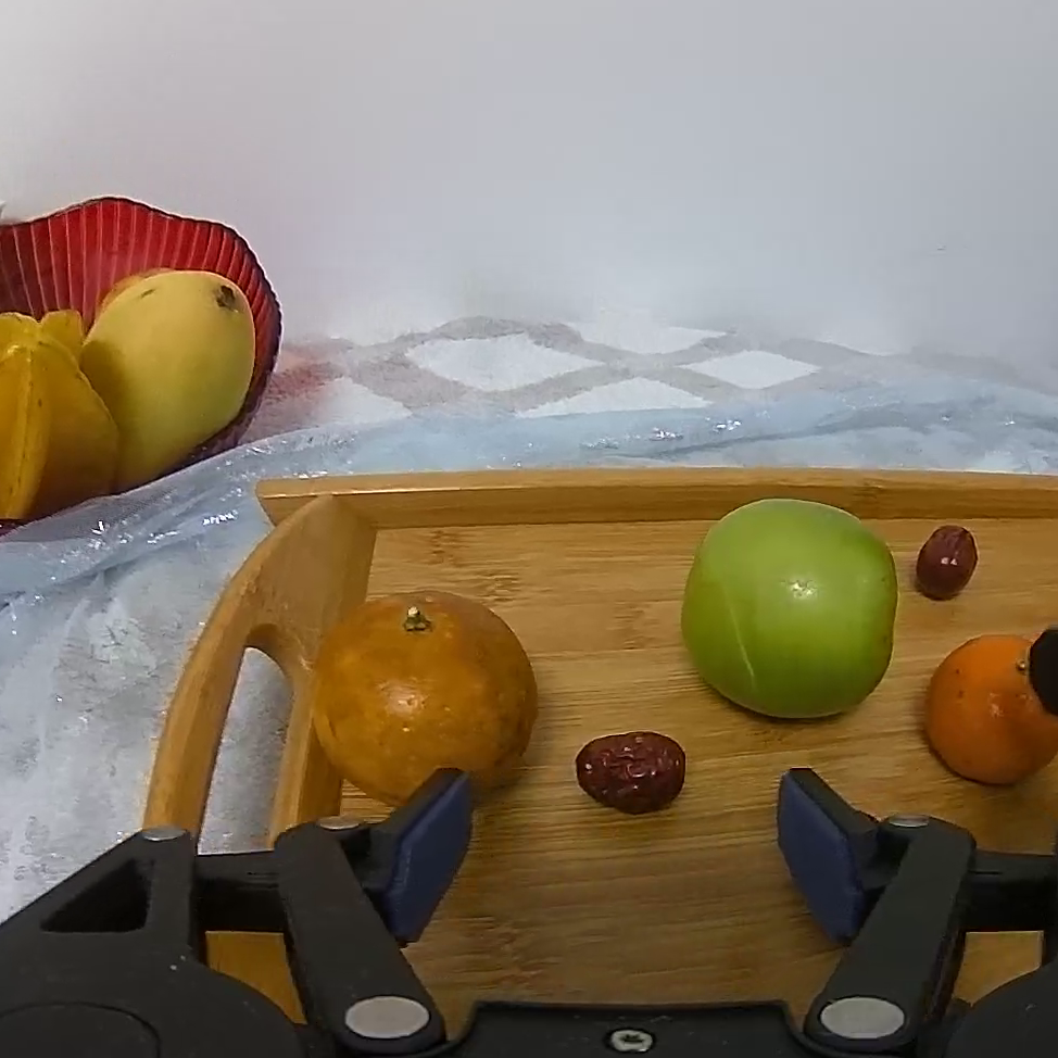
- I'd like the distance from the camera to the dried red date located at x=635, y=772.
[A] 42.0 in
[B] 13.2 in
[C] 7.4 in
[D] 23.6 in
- C
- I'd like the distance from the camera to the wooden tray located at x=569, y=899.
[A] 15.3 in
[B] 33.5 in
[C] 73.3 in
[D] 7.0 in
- D
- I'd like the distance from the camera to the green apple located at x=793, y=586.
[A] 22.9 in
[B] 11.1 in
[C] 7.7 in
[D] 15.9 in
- C
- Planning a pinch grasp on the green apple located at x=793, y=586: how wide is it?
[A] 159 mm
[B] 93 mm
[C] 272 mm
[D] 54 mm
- D
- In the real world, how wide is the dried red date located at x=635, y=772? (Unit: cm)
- 2.6 cm
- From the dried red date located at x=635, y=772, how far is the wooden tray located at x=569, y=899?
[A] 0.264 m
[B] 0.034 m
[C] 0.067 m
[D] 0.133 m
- B
